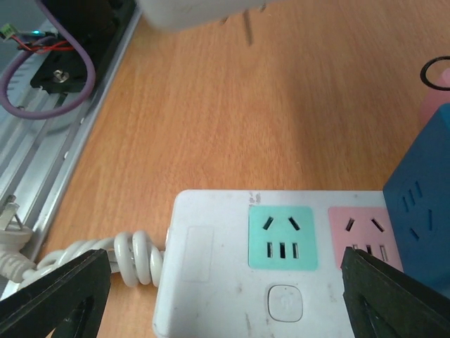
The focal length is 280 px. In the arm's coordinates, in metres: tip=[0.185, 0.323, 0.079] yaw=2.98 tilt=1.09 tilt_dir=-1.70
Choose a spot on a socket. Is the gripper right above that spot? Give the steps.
Socket: pixel (211, 232)
Where the gripper would land: (230, 292)
Error right in the picture ≈ -0.010 m
Error up in the picture ≈ 0.030 m
Picture right, in the arm's axes = (cos(yaw), sin(yaw)) = (cos(2.98), sin(2.98)) = (-0.987, 0.161)
Picture up, in the arm's axes = (-sin(yaw), cos(yaw)) = (-0.161, -0.987)
Move = error right * picture right + error up * picture up = -0.010 * (-0.987, 0.161) + 0.030 * (-0.161, -0.987) = (0.005, -0.031) m
Goal = tip + move = (0.185, 0.323) + (0.005, -0.031) = (0.190, 0.292) m
Length of the move = sqrt(0.005^2 + (-0.031)^2) = 0.031 m
Lined up (within 0.02 m)? 0.031 >= 0.02, so no
